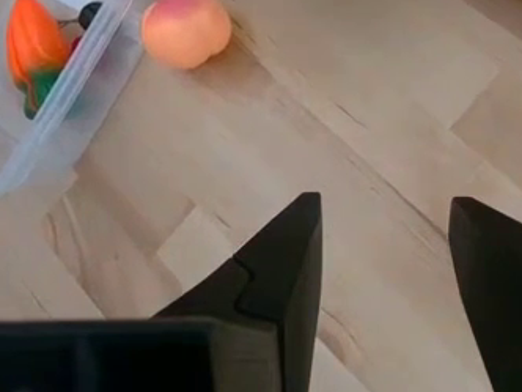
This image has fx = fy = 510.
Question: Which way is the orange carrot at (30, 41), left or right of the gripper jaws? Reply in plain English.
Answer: Pretty sure it's left.

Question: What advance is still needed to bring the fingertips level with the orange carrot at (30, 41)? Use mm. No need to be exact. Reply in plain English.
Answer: Approximately 226 mm.

